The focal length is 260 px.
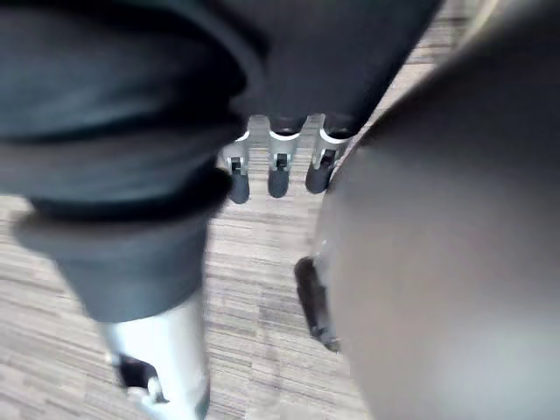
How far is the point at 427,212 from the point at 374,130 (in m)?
0.027

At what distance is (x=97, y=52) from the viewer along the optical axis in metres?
0.032

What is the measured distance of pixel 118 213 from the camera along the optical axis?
0.047 m

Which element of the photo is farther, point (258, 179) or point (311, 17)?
point (258, 179)

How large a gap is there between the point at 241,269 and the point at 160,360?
557 millimetres

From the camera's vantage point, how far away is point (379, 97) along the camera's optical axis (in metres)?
0.071

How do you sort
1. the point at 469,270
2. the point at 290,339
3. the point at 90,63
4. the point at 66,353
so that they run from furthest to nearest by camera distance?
the point at 66,353 → the point at 290,339 → the point at 469,270 → the point at 90,63

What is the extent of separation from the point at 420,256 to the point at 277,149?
0.104m

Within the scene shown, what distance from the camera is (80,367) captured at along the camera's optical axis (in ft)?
2.423

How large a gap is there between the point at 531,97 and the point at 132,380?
5.12 inches

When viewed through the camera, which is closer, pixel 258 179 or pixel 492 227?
pixel 492 227

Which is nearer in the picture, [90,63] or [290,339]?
[90,63]

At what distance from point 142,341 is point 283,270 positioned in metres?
0.547

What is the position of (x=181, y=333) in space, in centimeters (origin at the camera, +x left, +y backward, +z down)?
(2.9, -8.5, 3.6)

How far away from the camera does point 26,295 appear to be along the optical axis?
0.839m

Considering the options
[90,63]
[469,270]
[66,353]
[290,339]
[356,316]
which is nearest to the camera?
[90,63]

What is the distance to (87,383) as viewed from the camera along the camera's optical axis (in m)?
0.725

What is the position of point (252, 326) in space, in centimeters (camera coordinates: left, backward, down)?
(4.7, -61.0, 24.2)

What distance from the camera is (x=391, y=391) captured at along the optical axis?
69 millimetres

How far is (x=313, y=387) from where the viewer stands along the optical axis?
553mm

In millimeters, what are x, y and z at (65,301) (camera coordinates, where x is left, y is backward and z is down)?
(618, -788, 238)

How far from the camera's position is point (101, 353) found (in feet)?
2.376

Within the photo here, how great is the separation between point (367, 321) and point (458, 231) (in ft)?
0.118
